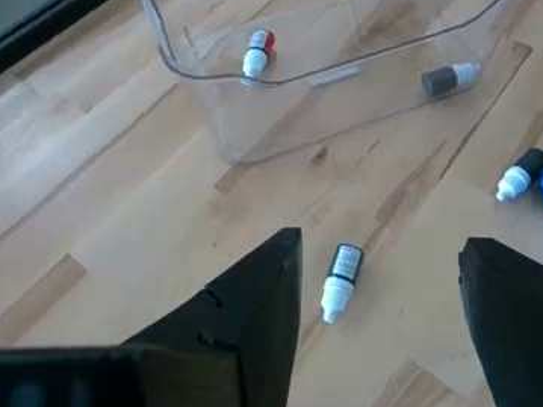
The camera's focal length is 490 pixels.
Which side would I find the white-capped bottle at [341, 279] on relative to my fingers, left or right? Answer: Left.
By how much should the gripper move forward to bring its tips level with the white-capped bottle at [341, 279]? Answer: 16.3 centimetres.
